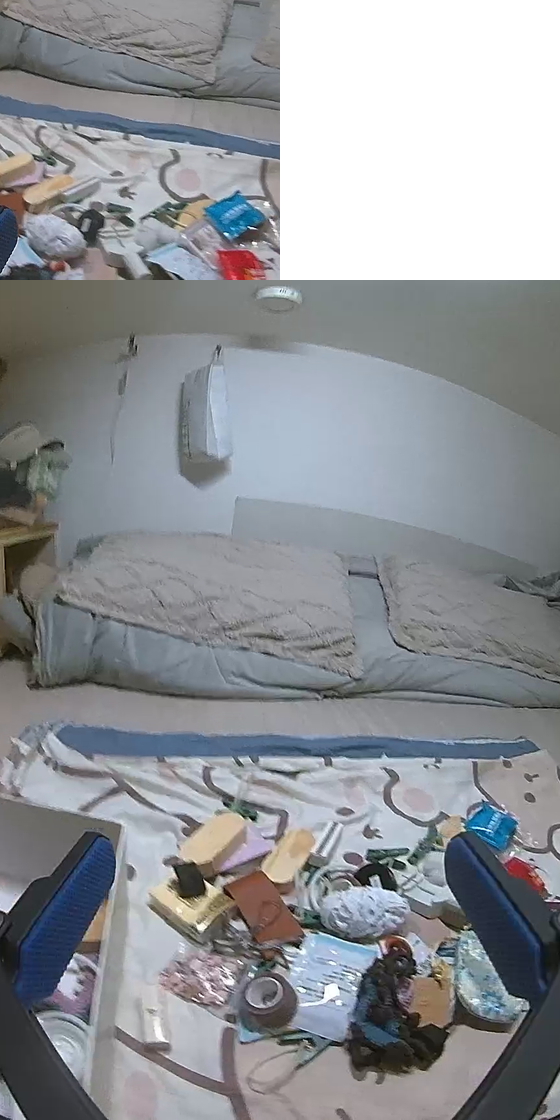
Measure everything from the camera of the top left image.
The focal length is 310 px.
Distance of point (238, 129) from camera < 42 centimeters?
no
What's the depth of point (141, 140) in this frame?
approx. 58.2 centimeters
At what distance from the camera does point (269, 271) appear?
approx. 37.4 centimeters
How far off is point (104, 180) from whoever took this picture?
approx. 51.3 centimeters
